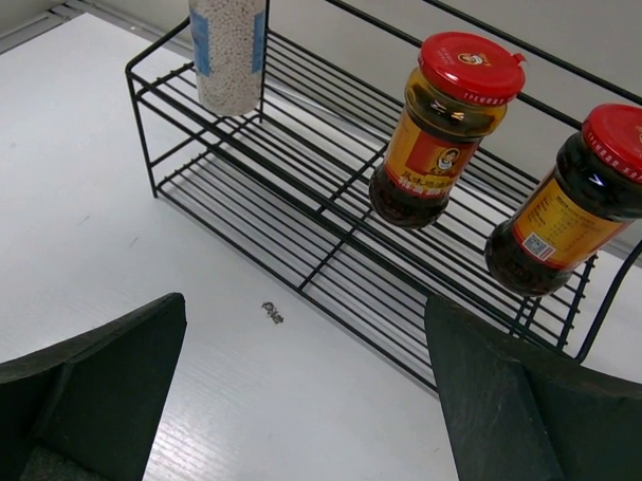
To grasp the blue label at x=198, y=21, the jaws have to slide left.
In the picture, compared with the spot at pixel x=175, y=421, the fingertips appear higher.
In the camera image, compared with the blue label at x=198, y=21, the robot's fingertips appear lower.
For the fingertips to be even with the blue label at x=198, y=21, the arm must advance 259 mm.
